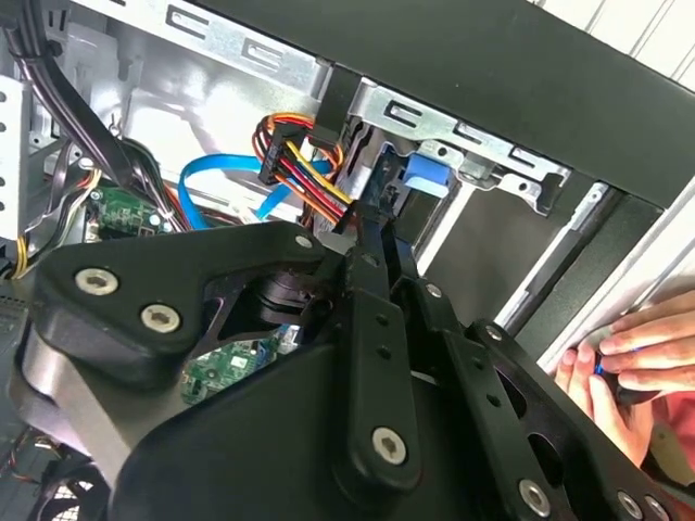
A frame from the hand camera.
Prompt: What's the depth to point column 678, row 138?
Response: 14.4 cm

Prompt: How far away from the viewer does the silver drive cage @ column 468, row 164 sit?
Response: 16.5 cm

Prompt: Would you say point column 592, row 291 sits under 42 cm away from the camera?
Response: Yes

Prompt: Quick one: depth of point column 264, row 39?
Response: 12.5 cm

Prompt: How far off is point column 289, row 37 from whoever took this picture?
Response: 12.4 cm

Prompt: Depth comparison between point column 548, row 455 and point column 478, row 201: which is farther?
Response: Point column 478, row 201

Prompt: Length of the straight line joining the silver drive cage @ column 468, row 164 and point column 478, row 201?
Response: 12.2 cm

